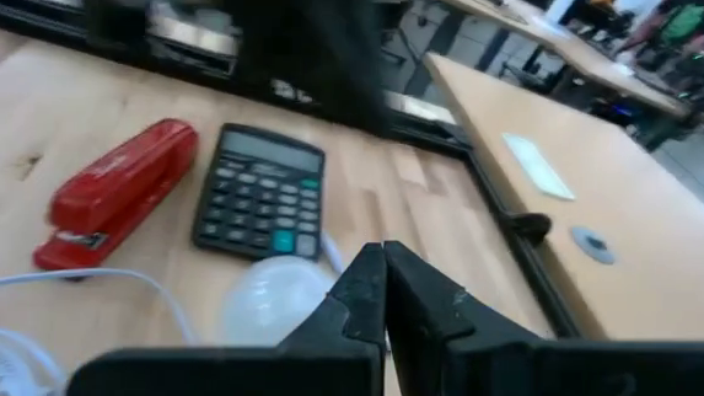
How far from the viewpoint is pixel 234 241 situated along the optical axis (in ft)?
1.147

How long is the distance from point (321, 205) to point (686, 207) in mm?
995

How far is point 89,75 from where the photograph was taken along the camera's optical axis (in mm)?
458

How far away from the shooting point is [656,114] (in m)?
2.868

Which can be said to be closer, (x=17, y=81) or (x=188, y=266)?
(x=188, y=266)

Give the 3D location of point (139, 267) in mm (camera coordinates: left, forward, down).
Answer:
(169, 312, 55)

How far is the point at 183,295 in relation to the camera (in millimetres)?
309

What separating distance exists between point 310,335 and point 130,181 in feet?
0.974

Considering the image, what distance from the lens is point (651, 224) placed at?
2.625 feet

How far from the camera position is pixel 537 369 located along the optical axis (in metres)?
0.036

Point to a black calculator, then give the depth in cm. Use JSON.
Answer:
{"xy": [259, 208], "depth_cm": 37.9}

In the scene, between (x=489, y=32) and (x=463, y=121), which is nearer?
(x=463, y=121)

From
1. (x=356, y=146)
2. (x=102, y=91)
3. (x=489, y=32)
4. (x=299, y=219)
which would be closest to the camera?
(x=299, y=219)

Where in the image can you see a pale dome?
(270,299)

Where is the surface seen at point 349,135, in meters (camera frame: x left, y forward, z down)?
(0.004, 0.591, -0.091)

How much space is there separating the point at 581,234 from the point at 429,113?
32.8 centimetres

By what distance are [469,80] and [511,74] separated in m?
2.796

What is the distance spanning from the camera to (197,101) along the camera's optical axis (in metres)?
0.507

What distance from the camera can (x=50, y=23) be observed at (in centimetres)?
47.5
